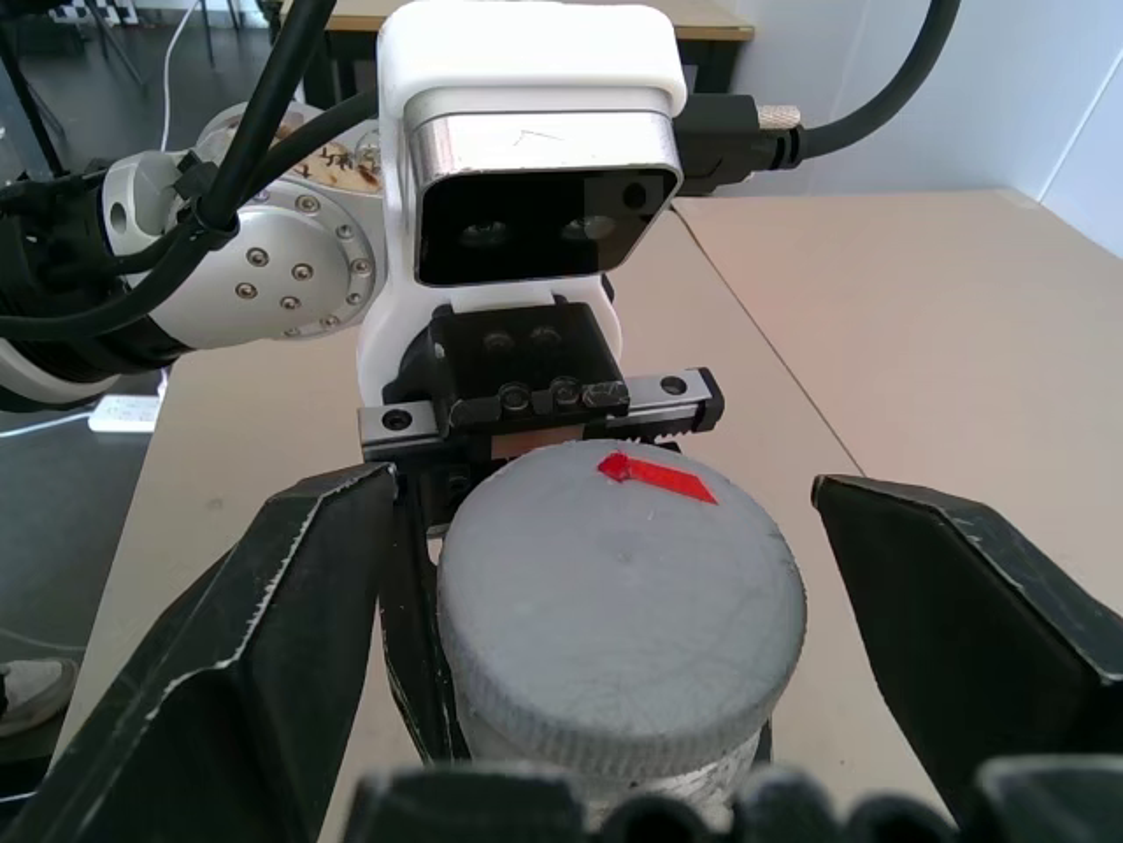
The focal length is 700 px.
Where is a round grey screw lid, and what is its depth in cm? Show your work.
Pixel: (625, 619)
Endpoints: (439, 609), (804, 609)
Size in the image = 804 - 439 = 365 px
Physical size: about 4.5 cm
Distance from the camera = focal length * physical size / size in the image = 700 * 4.5 / 365 = 8.6 cm
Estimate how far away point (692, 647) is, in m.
0.079
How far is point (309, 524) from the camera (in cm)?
7.1
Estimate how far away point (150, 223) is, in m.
0.187
